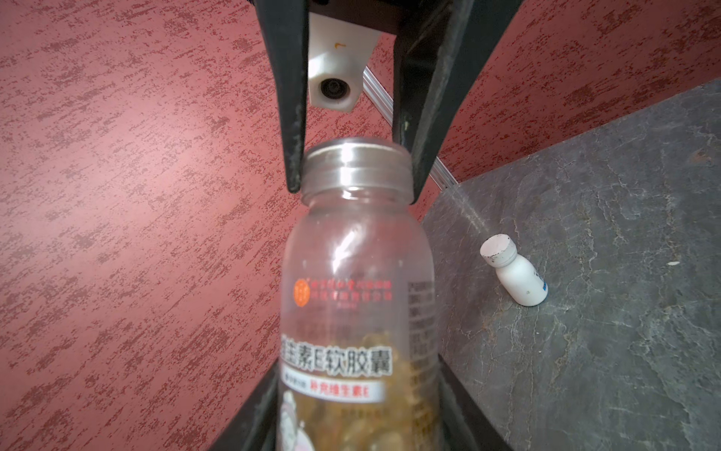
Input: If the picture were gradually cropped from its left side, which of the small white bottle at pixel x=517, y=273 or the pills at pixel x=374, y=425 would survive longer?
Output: the small white bottle
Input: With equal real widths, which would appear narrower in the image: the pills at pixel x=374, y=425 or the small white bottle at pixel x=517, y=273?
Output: the small white bottle
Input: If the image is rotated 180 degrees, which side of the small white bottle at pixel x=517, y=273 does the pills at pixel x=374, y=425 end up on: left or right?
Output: right
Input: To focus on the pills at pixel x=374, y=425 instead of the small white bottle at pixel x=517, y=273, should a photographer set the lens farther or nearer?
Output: nearer
